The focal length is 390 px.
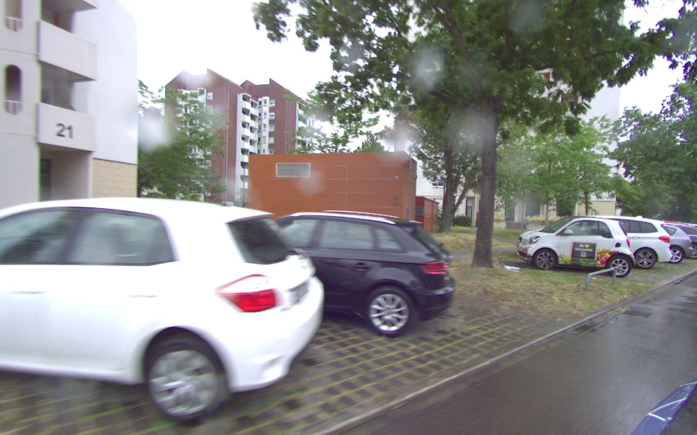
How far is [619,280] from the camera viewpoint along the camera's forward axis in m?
9.65

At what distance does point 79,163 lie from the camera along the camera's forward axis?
596 inches

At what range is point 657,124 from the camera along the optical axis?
86.6 feet

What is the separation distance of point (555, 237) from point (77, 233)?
11.2 metres

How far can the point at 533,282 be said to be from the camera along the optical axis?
7738mm

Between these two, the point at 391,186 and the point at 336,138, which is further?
the point at 336,138

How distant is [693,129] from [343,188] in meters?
22.3

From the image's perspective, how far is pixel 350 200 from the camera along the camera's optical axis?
16969 mm

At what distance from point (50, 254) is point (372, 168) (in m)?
14.2

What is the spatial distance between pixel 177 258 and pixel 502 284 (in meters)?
6.26

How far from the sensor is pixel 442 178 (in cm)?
1794

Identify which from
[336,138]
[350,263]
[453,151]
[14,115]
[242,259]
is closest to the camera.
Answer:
[242,259]

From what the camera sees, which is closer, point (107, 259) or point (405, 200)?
point (107, 259)

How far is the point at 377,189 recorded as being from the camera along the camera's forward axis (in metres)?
16.6

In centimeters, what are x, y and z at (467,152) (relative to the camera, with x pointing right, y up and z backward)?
(539, 285, -1786)

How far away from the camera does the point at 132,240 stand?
131 inches

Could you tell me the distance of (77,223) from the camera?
298cm

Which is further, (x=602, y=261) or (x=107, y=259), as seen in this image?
(x=602, y=261)

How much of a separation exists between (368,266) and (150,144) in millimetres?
24898

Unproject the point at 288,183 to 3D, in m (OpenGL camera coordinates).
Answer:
(-2.74, 1.53, -17.94)

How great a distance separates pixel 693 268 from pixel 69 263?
17.0 meters

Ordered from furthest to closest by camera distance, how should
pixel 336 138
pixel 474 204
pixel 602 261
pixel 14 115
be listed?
pixel 474 204 → pixel 336 138 → pixel 14 115 → pixel 602 261

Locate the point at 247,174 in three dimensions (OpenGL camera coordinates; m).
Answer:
(-4.75, 1.97, -18.51)
